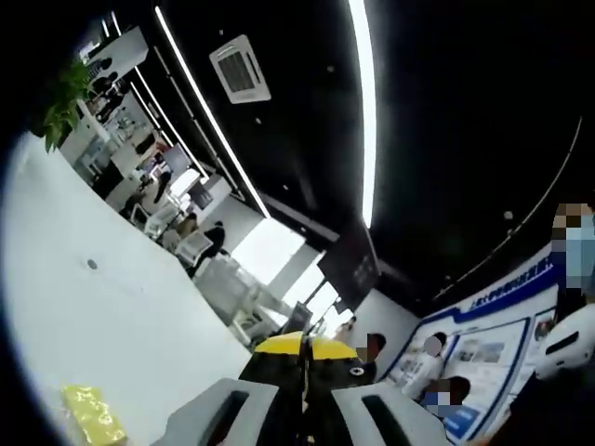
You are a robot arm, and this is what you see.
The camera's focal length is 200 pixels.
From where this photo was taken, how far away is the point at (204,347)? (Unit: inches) ~20.8 inches
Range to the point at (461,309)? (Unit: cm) ~216.0 centimeters
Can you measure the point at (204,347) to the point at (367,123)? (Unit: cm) ~184.7 centimeters
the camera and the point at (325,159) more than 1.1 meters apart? Yes
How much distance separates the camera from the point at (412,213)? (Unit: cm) ~232.7 centimeters
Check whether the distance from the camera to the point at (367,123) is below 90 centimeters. No
